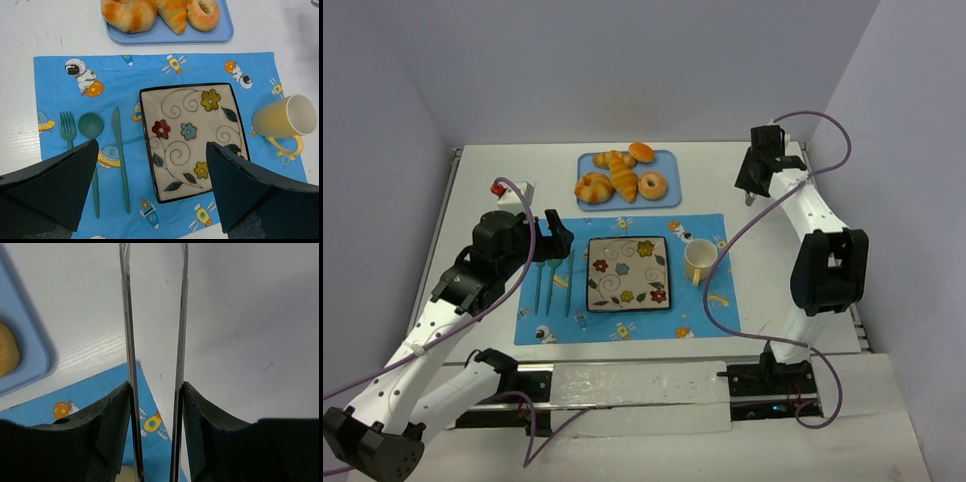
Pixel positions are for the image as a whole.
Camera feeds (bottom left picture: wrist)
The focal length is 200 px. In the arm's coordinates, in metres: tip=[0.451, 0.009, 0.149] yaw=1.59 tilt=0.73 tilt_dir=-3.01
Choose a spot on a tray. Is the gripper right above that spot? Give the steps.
Tray: pixel (33, 352)
Spot straight below the gripper: (170, 360)
Error right in the picture ≈ -0.210 m
Error up in the picture ≈ 0.010 m
Picture right, in the arm's axes = (cos(yaw), sin(yaw)) = (cos(1.59), sin(1.59)) = (-0.019, 1.000)
Picture up, in the arm's axes = (-sin(yaw), cos(yaw)) = (-1.000, -0.019)
Move = error right × picture right + error up × picture up = -0.210 × (-0.019, 1.000) + 0.010 × (-1.000, -0.019) = (-0.006, -0.210) m
Goal = tip + move = (0.451, 0.009) + (-0.006, -0.210) = (0.445, -0.201) m
Length of the move = √((-0.006)² + (-0.210)²) = 0.210 m
Lined up (within 0.02 m)? 0.210 ≥ 0.02, so no
